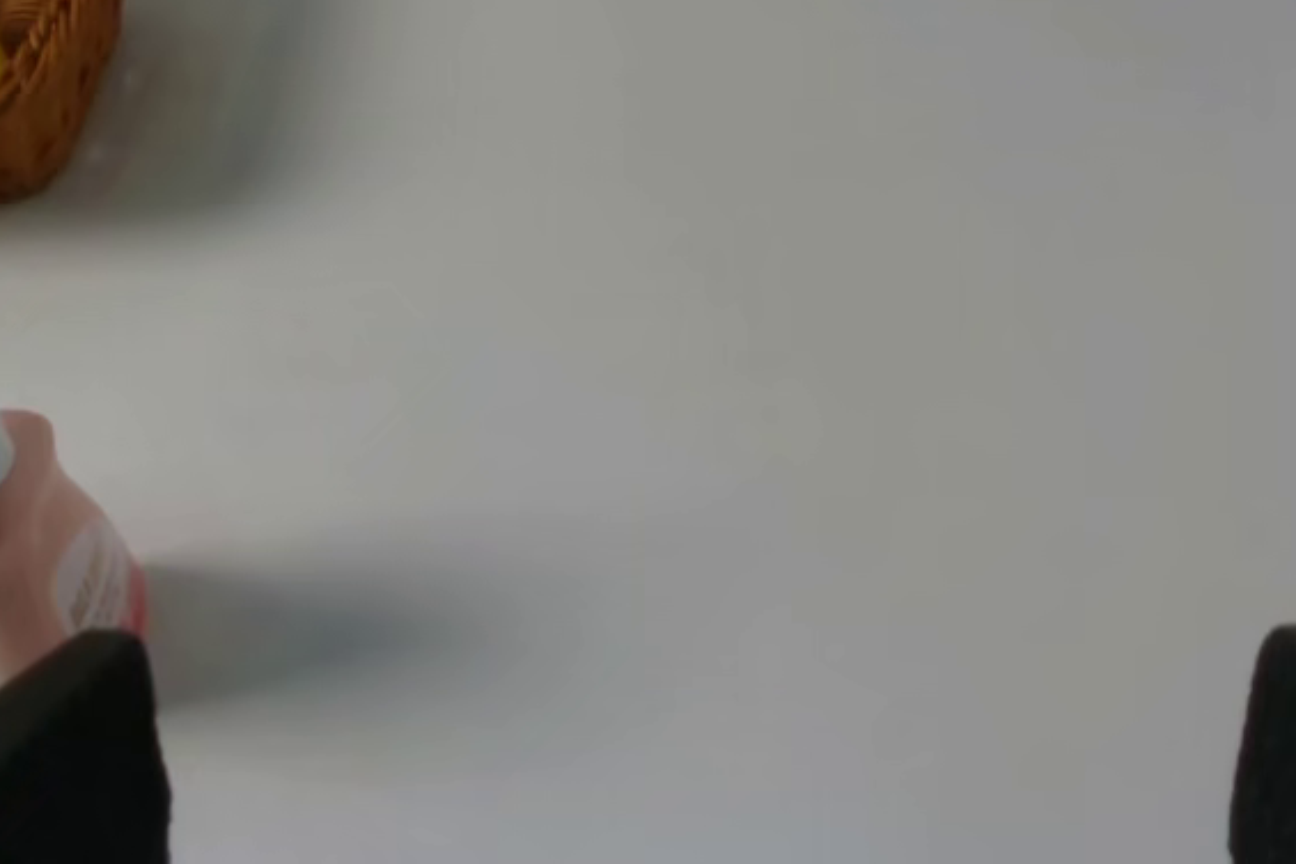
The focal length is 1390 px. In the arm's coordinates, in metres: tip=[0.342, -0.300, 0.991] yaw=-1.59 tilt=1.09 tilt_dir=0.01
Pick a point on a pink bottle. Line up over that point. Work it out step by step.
Pink bottle: at (3, 553)
Spot straight below the gripper: below the image
Error right in the image ≈ -0.166 m
Error up in the image ≈ 0.127 m
Image right, in the arm's axes = (cos(yaw), sin(yaw)) = (cos(-1.59), sin(-1.59)) = (-0.019, -1.000)
Image up, in the arm's axes = (-sin(yaw), cos(yaw)) = (1.000, -0.019)
Move = error right × image right + error up × image up = -0.166 × (-0.019, -1.000) + 0.127 × (1.000, -0.019) = (0.130, 0.164) m
New position = tip + move = (0.342, -0.300) + (0.130, 0.164) = (0.472, -0.136) m
Length of the move = √(0.130² + 0.164²) = 0.209 m
Lined up already (within 0.02 m)? 0.209 ≥ 0.02, so no
